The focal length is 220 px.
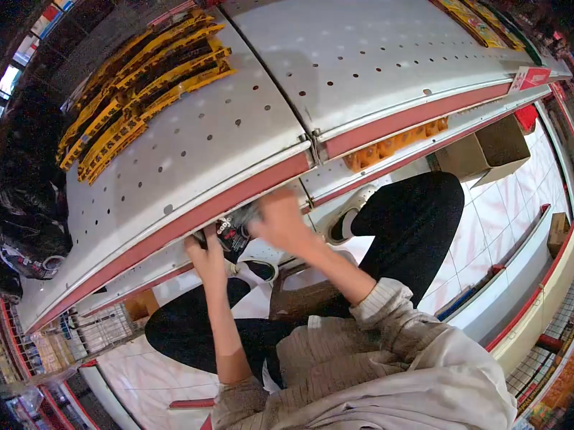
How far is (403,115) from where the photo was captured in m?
0.157

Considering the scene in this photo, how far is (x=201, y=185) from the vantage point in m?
0.152

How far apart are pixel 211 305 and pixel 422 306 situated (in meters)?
0.984

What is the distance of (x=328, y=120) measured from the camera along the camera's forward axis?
15.0cm

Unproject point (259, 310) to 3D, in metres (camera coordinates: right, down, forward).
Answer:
(-0.115, 0.403, 0.865)

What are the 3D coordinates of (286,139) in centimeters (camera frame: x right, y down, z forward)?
(0.0, -5.4, 15.0)

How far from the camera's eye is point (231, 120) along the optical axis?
15.5 centimetres

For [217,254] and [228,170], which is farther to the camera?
[217,254]

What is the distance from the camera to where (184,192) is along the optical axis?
0.500 ft

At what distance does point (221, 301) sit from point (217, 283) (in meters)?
0.032

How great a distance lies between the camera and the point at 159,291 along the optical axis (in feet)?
2.859

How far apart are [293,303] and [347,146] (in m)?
0.503

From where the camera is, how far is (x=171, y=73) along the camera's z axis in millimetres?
124

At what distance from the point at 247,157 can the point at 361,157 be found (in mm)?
308

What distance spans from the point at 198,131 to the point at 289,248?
225 millimetres

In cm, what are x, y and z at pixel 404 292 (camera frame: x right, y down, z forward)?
(20.9, 13.7, 33.4)

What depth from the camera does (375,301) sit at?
32.7 centimetres

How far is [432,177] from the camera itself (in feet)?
1.362

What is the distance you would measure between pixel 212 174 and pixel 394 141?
0.371 m
